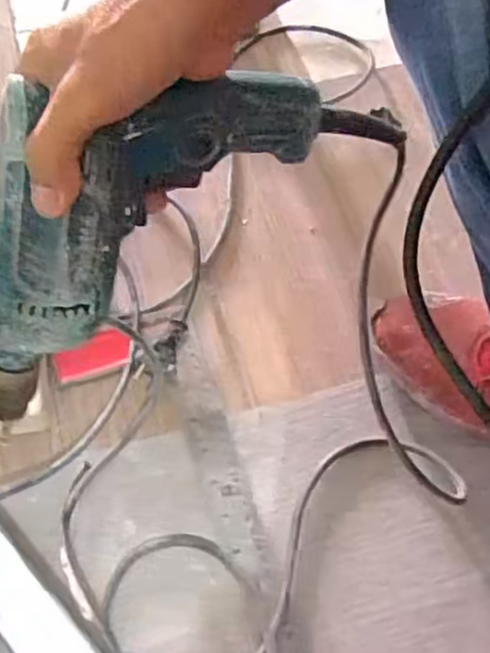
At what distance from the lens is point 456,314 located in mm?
581

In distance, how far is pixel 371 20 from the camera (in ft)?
2.398

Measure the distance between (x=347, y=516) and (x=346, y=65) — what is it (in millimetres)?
471

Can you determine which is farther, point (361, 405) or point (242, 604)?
point (361, 405)

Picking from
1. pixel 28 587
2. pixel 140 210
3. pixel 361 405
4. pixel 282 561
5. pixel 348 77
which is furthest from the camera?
pixel 348 77

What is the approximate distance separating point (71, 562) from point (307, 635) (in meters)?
0.170

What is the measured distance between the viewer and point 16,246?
1.099 ft

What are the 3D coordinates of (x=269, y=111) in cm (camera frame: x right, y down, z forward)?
(1.3, -11.3, 35.2)

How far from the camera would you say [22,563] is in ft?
1.575

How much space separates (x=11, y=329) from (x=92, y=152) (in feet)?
0.368

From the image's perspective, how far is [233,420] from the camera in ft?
1.856

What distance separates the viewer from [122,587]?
503 mm

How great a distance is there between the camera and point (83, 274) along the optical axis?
35.3 centimetres

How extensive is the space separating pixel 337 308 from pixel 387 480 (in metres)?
0.151

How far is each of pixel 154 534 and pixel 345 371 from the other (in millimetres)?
203

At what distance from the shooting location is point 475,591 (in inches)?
20.92

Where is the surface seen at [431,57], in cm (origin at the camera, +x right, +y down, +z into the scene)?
(7.4, -10.8, 27.3)

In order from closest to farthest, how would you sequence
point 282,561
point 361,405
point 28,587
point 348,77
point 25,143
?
point 25,143, point 28,587, point 282,561, point 361,405, point 348,77

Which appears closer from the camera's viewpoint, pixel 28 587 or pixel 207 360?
pixel 28 587

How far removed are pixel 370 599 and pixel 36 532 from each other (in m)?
0.244

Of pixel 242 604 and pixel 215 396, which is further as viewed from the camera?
pixel 215 396

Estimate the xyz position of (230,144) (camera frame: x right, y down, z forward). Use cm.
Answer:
(-0.8, -9.6, 35.6)

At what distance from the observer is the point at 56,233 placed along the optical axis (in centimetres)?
33.3
